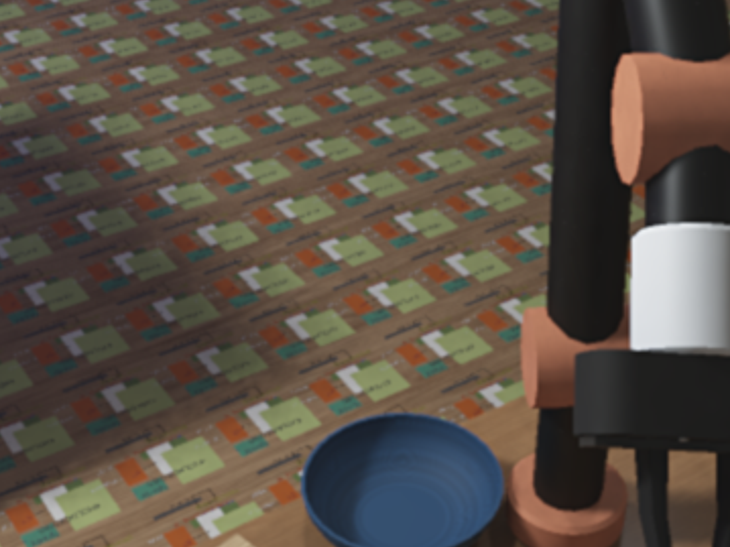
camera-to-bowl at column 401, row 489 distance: 111.9 centimeters.
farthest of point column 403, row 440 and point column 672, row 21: Point column 403, row 440.
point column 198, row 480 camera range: 204.6 centimeters.
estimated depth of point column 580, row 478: 103.0 centimeters.
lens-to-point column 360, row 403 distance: 218.7 centimeters.
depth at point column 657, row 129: 73.0 centimeters.
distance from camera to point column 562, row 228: 93.3 centimeters.
